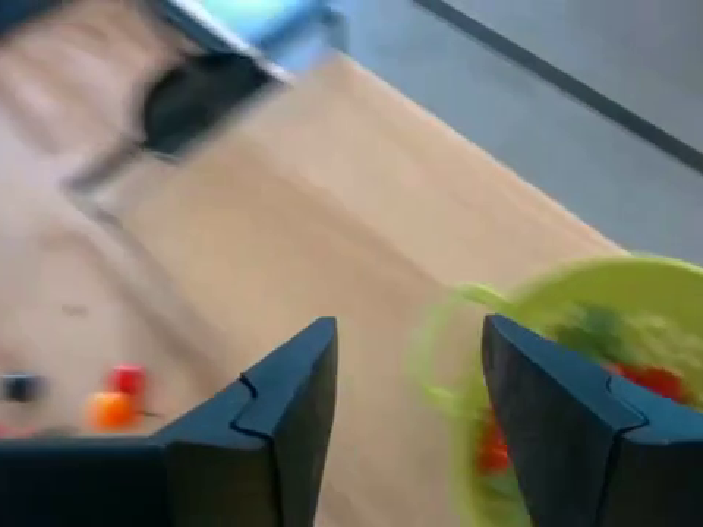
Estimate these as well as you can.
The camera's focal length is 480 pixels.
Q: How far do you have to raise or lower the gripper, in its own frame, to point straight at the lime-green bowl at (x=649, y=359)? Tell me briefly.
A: It's 2.6 inches down in the gripper's frame.
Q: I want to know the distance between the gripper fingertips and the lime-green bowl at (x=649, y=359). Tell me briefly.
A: approx 6.7 inches
